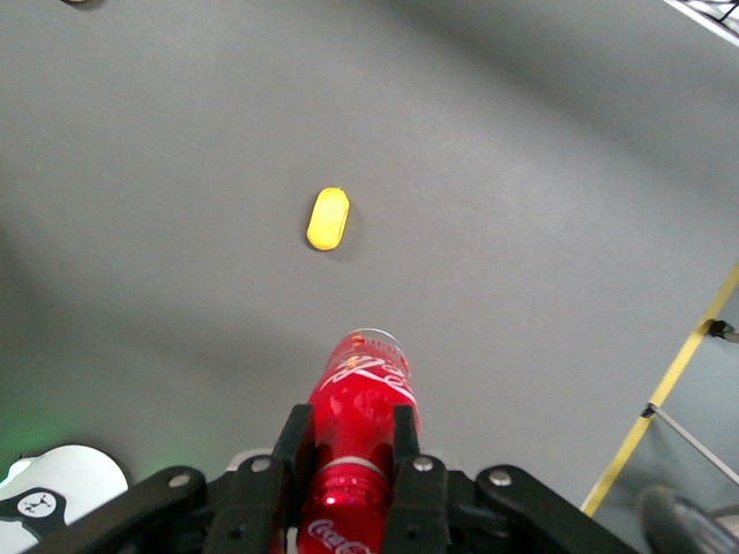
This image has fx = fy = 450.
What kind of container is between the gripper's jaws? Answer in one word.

Bottle

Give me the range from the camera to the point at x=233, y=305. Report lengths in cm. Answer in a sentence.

The point at x=233, y=305 lies at roughly 61.8 cm from the camera.

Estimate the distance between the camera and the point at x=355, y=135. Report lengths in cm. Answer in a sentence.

The estimated depth of the point at x=355, y=135 from the camera is 59.8 cm.

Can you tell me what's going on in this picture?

A black gripper holds a red Coca-Cola bottle above a plain grey surface, with a small yellow object lying nearby and a strip of yellow tape at the right.

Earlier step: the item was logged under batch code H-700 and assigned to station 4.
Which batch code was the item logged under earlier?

It was logged under batch code H-700.

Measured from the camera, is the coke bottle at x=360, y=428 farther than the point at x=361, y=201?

No

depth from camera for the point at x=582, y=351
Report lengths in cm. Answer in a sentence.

The camera's distance to the point at x=582, y=351 comes out to 64.2 cm.

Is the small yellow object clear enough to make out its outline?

Yes, its rounded oblong outline is clear against the grey surface.

